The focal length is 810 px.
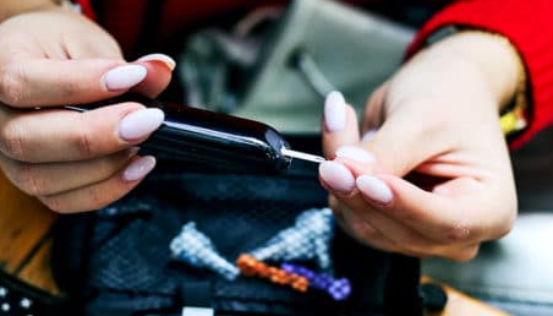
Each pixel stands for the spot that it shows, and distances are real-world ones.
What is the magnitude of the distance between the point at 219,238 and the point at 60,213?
0.11 meters

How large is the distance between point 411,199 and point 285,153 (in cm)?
8

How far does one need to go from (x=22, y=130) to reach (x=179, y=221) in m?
0.13

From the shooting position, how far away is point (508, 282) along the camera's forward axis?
687 mm

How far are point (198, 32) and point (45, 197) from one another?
0.32 meters

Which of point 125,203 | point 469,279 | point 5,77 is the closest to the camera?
point 5,77

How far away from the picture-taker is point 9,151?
50 centimetres

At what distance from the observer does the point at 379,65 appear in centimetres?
76

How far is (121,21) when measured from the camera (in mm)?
757

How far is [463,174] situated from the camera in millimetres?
546

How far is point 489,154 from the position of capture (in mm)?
553

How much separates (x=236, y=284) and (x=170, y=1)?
0.33 meters

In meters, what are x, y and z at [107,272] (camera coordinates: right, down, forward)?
(-0.11, 0.07, 0.53)

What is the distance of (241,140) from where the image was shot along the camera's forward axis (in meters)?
0.46

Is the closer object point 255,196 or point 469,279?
point 255,196

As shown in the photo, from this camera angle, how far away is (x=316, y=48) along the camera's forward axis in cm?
74

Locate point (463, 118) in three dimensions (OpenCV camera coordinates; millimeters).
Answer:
(126, -27, 554)

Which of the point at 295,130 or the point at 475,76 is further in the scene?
the point at 295,130

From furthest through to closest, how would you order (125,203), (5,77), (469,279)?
(469,279), (125,203), (5,77)

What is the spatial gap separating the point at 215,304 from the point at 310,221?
88 mm

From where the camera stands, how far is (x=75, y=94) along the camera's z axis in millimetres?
470

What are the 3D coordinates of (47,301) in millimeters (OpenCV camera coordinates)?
(-152, 95, 535)

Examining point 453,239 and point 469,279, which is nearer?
point 453,239
